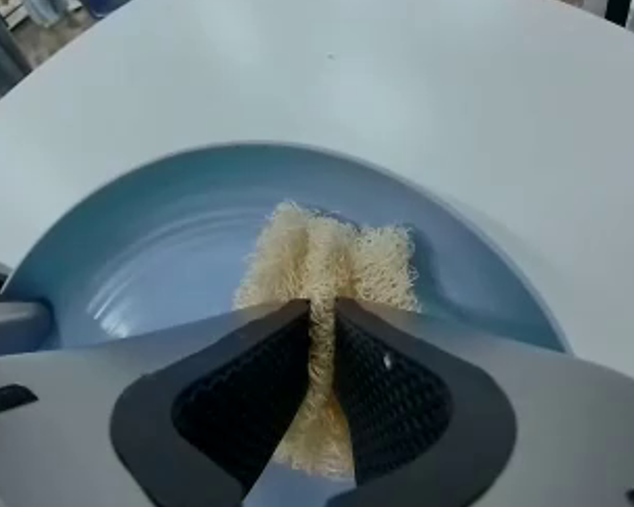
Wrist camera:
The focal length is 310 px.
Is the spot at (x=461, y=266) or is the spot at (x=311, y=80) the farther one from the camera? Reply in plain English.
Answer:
The spot at (x=311, y=80) sits farther back.
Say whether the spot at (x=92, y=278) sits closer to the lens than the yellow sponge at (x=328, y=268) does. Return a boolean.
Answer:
false
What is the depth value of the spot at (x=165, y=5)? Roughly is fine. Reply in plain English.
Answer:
It's about 11 inches away.
